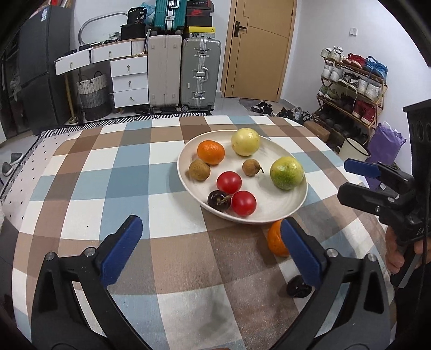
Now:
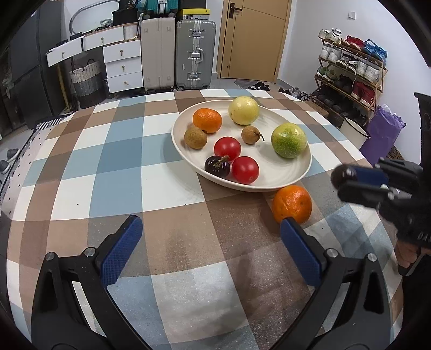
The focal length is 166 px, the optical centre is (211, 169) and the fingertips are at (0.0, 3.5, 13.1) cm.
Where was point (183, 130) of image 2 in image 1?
[188, 161]
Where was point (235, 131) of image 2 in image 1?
[237, 162]
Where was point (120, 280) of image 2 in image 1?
[126, 296]
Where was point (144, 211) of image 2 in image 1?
[151, 238]
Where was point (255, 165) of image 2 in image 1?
[253, 199]
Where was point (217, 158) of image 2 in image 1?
[219, 192]
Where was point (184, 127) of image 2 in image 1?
[188, 158]
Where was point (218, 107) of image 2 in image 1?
[221, 137]
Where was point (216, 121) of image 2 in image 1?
[219, 154]
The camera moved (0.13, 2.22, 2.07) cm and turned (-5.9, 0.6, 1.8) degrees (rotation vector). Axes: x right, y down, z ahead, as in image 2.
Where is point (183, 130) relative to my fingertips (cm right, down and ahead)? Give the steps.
Same point in image 1: (188, 161)
Lens distortion: too large to triangulate
Depth by eye: about 27.6 cm
Right of the camera: about -4.7 cm
Down from the camera: about -6.7 cm
Offset = (right, down, depth) - fingertips = (-4.7, -6.7, 27.6) - (0.0, 3.5, 13.1) = (-4.7, -10.2, 14.5) cm
Between the fingers? no
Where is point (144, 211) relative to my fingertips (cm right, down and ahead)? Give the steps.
Same point in image 1: (151, 238)
Lens distortion: too large to triangulate
Depth by eye: about 18.0 cm
Right of the camera: about -7.8 cm
Down from the camera: about 5.0 cm
Offset = (right, down, depth) - fingertips = (-7.8, 5.0, 18.0) - (0.0, 3.5, 13.1) = (-7.8, 1.5, 4.9) cm
Between the fingers? no
